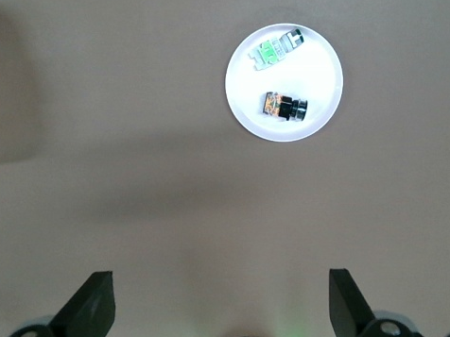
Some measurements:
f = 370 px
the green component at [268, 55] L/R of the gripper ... right
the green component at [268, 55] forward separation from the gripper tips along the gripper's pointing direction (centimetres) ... 41.0
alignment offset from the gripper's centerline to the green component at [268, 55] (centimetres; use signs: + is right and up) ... 5.1, 14.8
